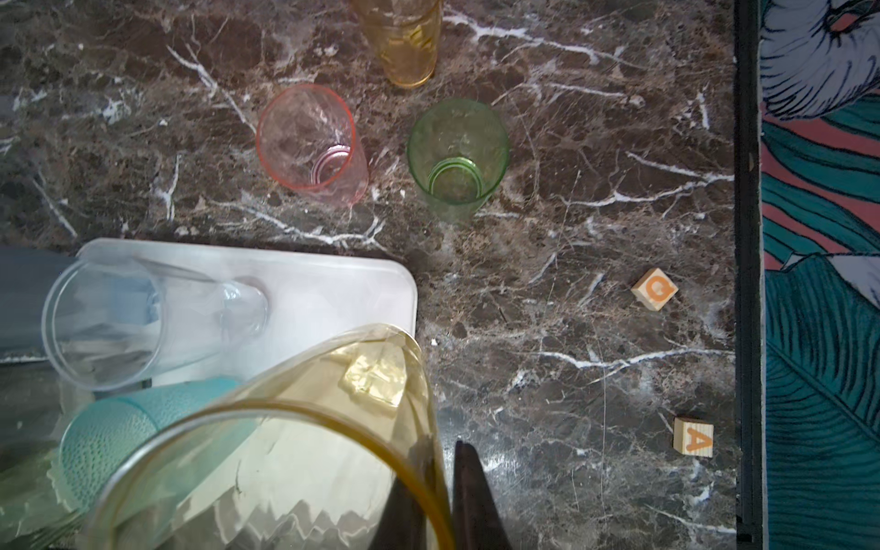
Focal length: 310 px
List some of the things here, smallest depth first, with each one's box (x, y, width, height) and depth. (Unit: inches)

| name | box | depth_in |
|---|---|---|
| teal textured cup | [59, 378, 179, 134] | 8.7 |
| wooden letter block | [673, 418, 41, 39] | 12.1 |
| wooden letter block | [631, 268, 47, 43] | 12.4 |
| white plastic tray | [78, 238, 339, 147] | 13.2 |

